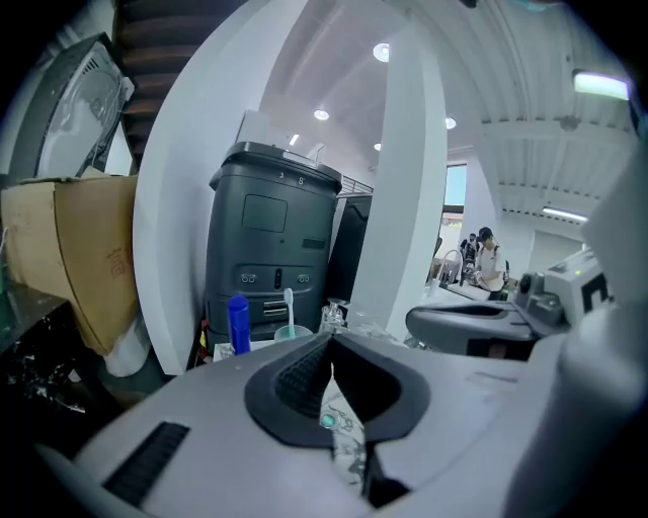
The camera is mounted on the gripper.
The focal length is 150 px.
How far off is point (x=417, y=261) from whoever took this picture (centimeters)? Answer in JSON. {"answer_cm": 51.1}
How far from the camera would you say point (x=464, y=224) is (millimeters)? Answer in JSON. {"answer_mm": 4154}
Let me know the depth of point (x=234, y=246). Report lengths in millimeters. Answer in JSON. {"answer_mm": 496}
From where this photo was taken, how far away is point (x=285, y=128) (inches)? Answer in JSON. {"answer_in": 171.4}
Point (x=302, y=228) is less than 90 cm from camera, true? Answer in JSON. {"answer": true}
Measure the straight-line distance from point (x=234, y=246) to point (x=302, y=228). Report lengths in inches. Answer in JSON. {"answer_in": 10.6}
